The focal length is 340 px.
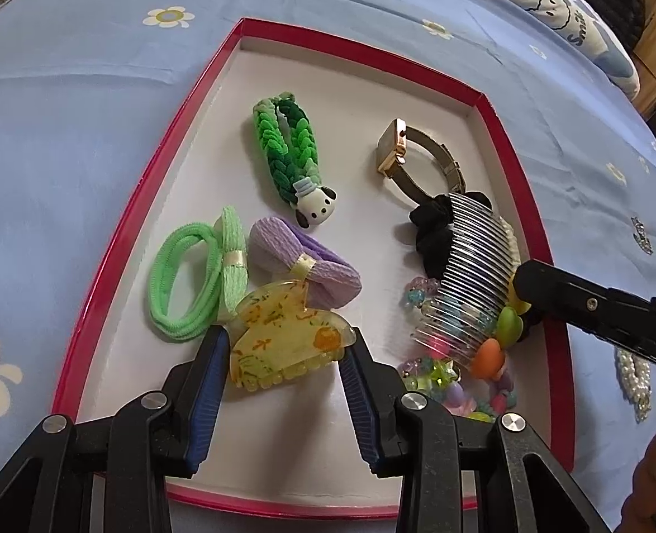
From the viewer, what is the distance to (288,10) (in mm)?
270

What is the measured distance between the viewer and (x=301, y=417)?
0.124m

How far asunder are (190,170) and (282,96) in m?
0.076

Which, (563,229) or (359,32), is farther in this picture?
(359,32)

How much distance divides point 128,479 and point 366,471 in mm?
98

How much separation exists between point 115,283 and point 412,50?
33.9cm

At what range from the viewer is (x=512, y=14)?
1.908ft

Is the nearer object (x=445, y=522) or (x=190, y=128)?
(x=445, y=522)

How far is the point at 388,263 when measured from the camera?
0.554 ft

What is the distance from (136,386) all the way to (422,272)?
0.464 ft

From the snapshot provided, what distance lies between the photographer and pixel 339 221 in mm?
172

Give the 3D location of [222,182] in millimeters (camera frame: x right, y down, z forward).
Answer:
(-52, -41, 162)

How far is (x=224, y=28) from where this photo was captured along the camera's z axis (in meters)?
0.229

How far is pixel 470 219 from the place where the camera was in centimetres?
16.1

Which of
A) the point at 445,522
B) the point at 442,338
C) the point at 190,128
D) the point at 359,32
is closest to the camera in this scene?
the point at 445,522

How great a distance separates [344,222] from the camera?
173 mm

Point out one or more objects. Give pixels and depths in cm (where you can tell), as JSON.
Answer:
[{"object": "purple bow tie", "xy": [299, 261]}, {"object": "green braided strap", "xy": [283, 144], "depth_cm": 16.7}, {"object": "shallow tray", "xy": [120, 239], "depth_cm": 10.8}, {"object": "gold wristwatch", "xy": [397, 150], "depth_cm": 18.1}, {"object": "blue flowered bedsheet", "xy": [20, 116], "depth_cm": 13.8}, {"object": "green hair tie", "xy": [193, 289]}]

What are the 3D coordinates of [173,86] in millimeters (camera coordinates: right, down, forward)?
(-96, -115, 183)
